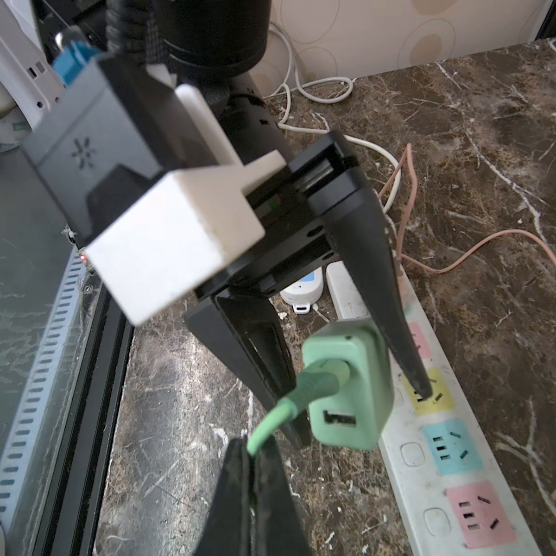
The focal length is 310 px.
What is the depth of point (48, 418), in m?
0.354
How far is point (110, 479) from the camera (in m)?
0.312
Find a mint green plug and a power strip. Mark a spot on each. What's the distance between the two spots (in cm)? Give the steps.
Mint green plug: pixel (350, 415), depth: about 11.9 cm
Power strip: pixel (461, 514), depth: about 22.8 cm
Difference across the image: about 16.2 cm
Depth difference = 22.8 - 11.9 = 10.9 cm
Straight-line distance = sqrt(difference across the image^2 + depth difference^2) = sqrt(16.2^2 + 10.9^2) = 19.5 cm
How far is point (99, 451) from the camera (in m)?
0.337
